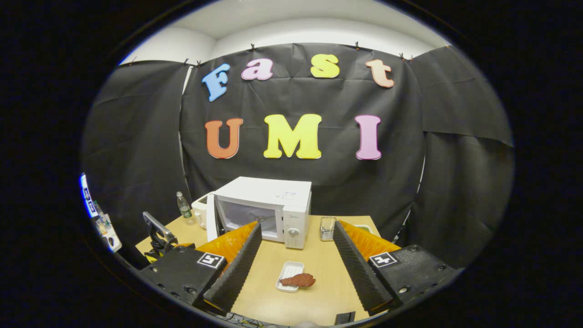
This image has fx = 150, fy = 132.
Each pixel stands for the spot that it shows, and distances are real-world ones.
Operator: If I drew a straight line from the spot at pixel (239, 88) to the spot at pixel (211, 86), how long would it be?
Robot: 29.5 cm or so.
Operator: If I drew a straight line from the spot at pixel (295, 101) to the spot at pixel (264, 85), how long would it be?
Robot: 25.0 cm or so.
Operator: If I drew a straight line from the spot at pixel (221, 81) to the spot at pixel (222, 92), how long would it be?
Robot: 13.6 cm or so.
